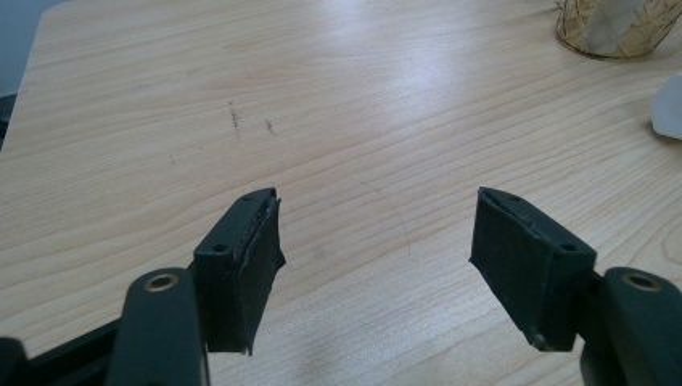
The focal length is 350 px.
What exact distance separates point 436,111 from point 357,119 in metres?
0.052

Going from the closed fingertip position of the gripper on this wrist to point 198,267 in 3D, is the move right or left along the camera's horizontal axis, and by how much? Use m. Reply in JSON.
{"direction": "left", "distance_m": 0.039}

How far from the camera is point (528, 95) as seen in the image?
23.5 cm

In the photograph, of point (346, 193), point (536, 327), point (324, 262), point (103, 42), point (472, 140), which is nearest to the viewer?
point (536, 327)

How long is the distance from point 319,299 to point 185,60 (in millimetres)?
237

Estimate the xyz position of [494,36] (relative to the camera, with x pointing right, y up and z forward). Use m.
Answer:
(0.126, 0.129, 0.285)

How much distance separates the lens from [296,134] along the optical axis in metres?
0.223

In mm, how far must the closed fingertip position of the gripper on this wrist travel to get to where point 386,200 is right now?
75

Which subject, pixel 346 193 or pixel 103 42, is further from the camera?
pixel 103 42

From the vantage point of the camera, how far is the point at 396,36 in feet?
0.959

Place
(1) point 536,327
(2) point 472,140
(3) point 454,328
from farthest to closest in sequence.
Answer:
(2) point 472,140
(3) point 454,328
(1) point 536,327

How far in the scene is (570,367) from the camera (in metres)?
0.132

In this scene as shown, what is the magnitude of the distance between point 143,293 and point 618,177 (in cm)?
22.5

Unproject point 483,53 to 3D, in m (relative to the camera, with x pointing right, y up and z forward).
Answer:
(0.110, 0.108, 0.269)

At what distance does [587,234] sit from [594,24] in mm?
168

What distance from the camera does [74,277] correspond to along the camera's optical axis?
168mm

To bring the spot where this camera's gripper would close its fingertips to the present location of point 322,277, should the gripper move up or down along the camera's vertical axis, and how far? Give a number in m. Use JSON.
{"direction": "down", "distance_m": 0.031}

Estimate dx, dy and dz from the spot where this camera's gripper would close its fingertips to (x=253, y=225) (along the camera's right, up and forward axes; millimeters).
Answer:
(-31, 0, -30)

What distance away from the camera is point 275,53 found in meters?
0.285

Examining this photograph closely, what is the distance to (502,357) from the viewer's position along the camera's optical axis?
0.136 meters

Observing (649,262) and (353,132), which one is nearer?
(649,262)

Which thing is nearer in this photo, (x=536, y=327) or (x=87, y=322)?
(x=536, y=327)

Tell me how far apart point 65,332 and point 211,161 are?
0.356 ft

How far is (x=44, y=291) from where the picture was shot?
0.164 meters

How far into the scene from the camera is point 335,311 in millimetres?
151

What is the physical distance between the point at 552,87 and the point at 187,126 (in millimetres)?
251

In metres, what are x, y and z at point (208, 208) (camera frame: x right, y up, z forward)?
(-0.072, -0.008, 0.190)
